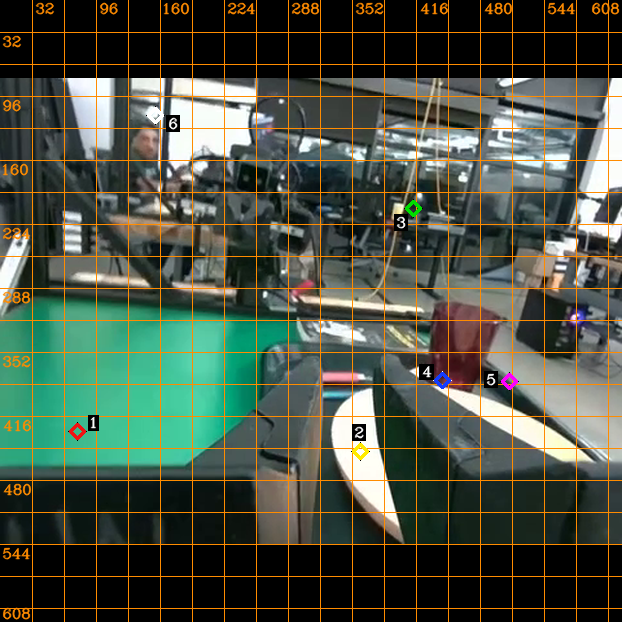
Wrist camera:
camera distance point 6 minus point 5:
3.320 m
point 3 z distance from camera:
4.910 m
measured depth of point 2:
0.376 m
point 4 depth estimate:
0.560 m
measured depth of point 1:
0.389 m
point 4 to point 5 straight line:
0.113 m
